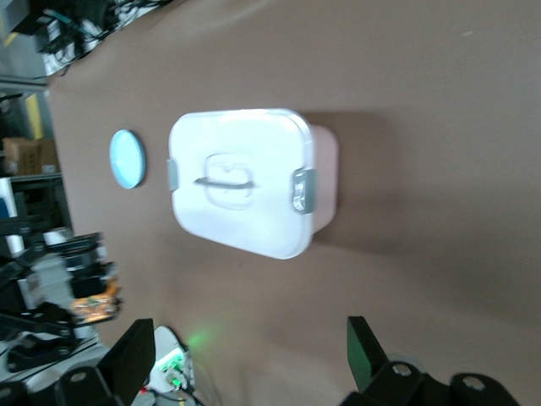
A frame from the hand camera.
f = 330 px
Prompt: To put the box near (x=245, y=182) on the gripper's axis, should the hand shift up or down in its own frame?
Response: up

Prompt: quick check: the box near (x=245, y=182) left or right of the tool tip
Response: left

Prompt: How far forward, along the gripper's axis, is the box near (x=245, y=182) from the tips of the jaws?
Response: 39.9 centimeters

